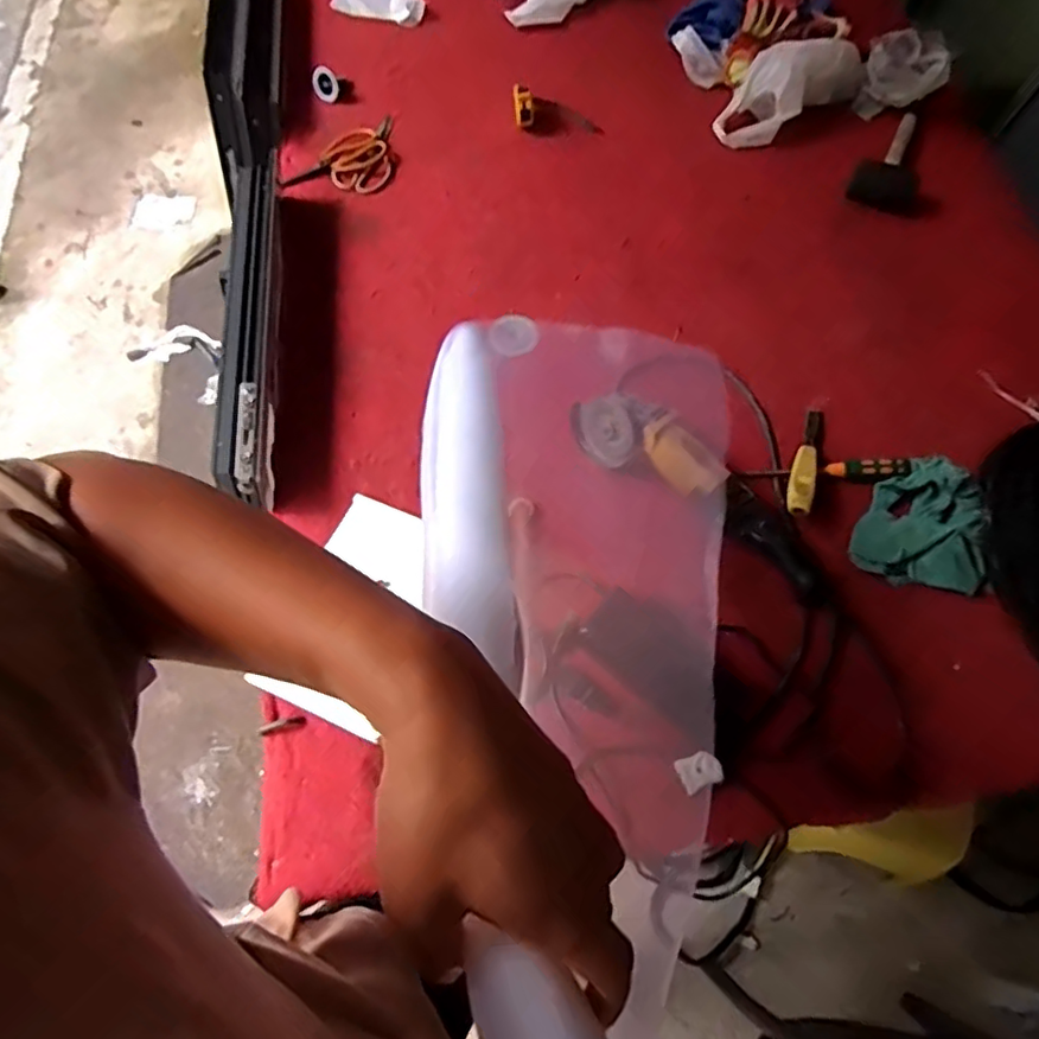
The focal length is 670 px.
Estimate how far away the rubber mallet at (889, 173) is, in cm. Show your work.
Opposite edges: (906, 112), (906, 214)
Actual size ~ 17.3 cm
Apparent size = 214 - 112 = 102 px
Depth = focal length * actual size / apparent size = 670 * 17.3 / 102 = 113.6 cm
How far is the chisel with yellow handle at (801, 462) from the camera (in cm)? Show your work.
Opposite edges: (815, 409), (796, 516)
Actual size ~ 14.0 cm
Apparent size = sqrt((815 - 796)**2 + (516 - 409)**2) = 109 px
Depth = focal length * actual size / apparent size = 670 * 14.0 / 109 = 86.1 cm
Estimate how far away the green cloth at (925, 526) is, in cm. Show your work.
Opposite edges: (932, 456), (932, 588)
Actual size ~ 16.2 cm
Apparent size = 588 - 456 = 132 px
Depth = focal length * actual size / apparent size = 670 * 16.2 / 132 = 82.2 cm
